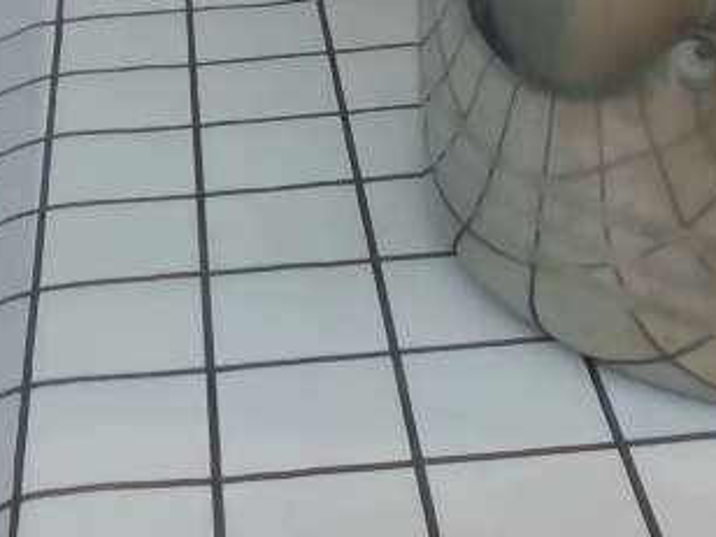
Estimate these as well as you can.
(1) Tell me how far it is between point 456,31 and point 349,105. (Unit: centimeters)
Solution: 13.2cm.
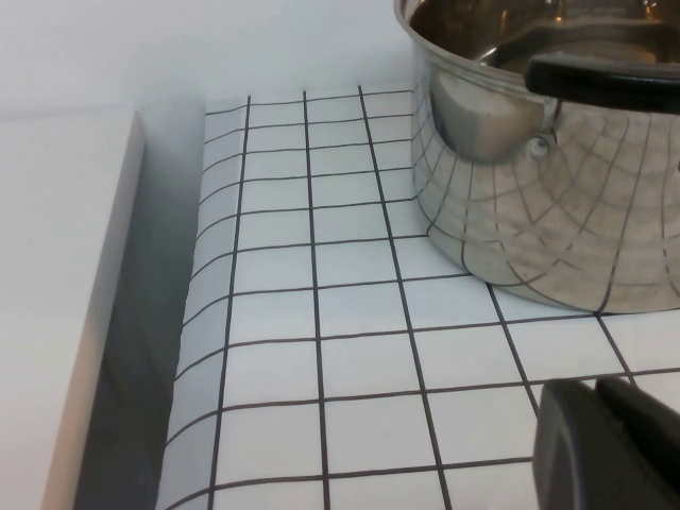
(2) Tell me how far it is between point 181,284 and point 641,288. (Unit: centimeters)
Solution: 49.9cm.
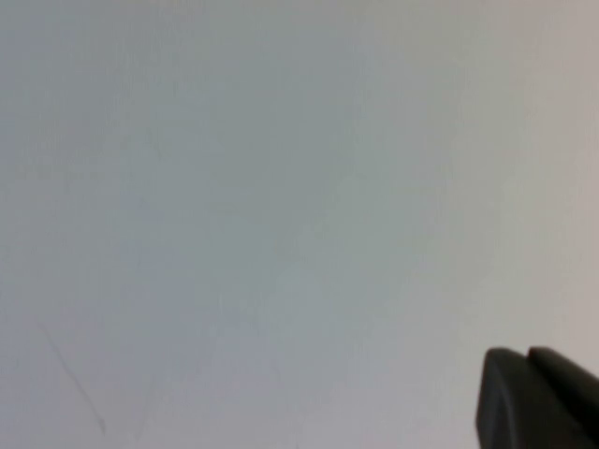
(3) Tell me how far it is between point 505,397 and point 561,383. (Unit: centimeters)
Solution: 0.9cm.
